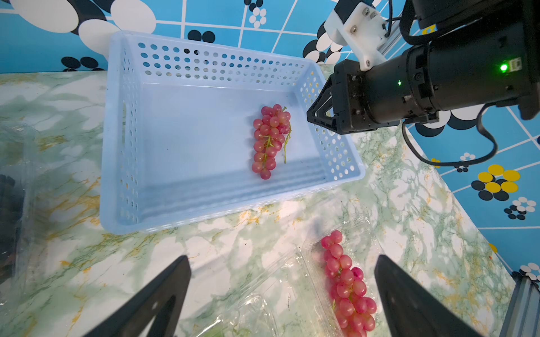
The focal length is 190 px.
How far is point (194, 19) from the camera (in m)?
0.34
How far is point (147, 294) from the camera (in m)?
0.07
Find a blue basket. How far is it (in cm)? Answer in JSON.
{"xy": [190, 91], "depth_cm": 35.1}
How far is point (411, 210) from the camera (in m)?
0.44
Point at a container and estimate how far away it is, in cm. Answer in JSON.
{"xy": [283, 305], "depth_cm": 26.4}
